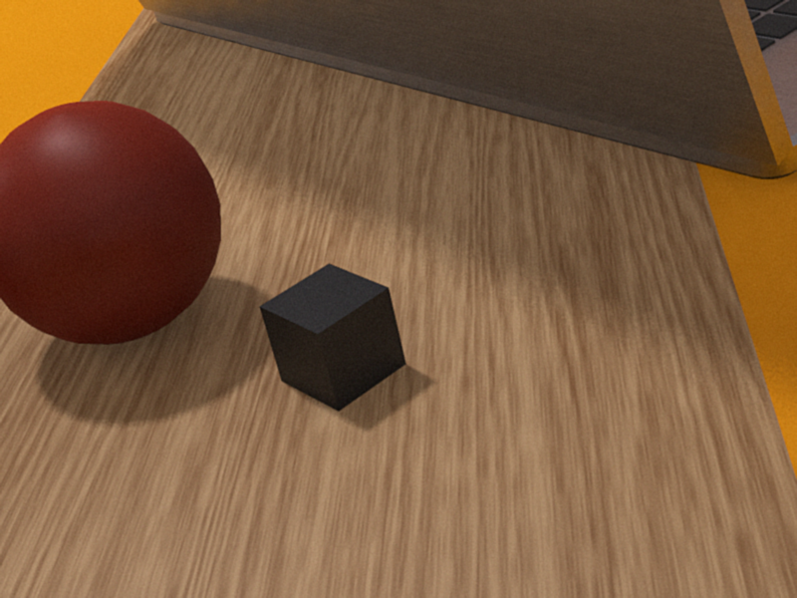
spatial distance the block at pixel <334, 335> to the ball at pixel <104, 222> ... 66 millimeters
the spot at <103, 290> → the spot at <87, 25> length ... 344 millimeters
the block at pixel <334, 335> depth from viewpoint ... 296 millimeters
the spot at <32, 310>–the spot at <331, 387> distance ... 84 millimeters
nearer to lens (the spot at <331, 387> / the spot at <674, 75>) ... The spot at <331, 387>
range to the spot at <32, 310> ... 322 millimeters
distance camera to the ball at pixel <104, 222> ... 310 millimeters
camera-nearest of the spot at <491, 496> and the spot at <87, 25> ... The spot at <491, 496>
